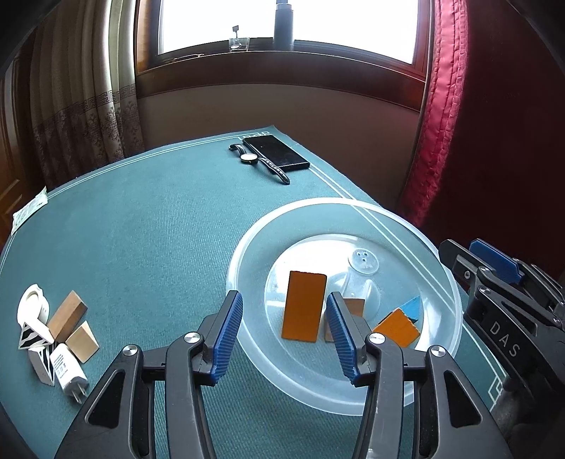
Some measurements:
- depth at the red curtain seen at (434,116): 0.386 m
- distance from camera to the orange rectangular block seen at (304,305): 0.165 m
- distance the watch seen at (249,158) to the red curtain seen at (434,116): 0.476 m
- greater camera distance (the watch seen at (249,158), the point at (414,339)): the watch seen at (249,158)
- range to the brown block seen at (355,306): 0.164 m
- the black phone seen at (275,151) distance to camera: 0.394 m
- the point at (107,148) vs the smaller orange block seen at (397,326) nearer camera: the smaller orange block seen at (397,326)
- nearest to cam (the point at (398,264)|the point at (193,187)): the point at (398,264)
